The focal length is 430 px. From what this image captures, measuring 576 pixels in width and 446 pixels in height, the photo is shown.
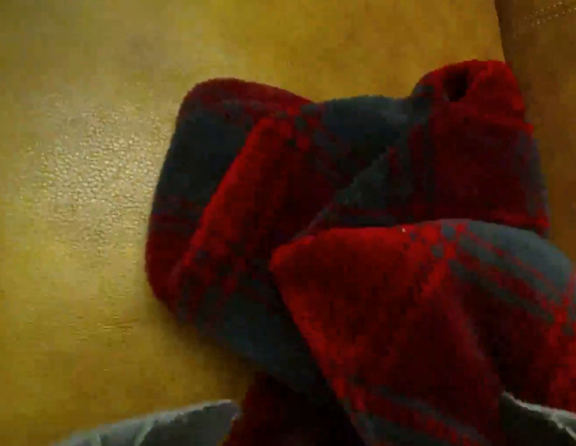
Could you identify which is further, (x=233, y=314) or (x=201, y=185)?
(x=201, y=185)

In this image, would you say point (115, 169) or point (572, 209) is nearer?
point (115, 169)

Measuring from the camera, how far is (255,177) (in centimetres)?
16.0

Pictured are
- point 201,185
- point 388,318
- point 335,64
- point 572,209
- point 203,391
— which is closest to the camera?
point 388,318

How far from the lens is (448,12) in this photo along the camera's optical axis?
1.037 ft

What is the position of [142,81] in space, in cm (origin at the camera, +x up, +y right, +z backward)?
(6.7, -6.8, -21.3)

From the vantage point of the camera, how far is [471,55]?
321mm

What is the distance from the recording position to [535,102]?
15.13 inches

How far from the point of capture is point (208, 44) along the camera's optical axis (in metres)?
0.229

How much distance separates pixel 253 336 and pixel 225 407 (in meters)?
0.047

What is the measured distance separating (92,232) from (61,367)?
5.9 cm

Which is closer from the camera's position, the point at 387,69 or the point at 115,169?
the point at 115,169

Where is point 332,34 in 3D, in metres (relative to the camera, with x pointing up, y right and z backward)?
(0.112, 0.024, -0.261)

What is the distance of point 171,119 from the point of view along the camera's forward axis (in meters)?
0.216

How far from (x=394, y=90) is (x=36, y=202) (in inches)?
8.16

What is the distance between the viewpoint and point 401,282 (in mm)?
115

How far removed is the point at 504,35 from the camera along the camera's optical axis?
411 mm

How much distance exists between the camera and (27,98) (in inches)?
7.62

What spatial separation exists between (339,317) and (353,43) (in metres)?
0.204

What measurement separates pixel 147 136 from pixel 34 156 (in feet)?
0.160

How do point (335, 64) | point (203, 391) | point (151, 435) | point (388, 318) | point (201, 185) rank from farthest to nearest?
point (335, 64)
point (203, 391)
point (201, 185)
point (388, 318)
point (151, 435)

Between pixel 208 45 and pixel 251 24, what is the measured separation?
29mm

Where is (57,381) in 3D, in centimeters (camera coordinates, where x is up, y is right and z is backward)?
(-6.5, -9.9, -17.8)
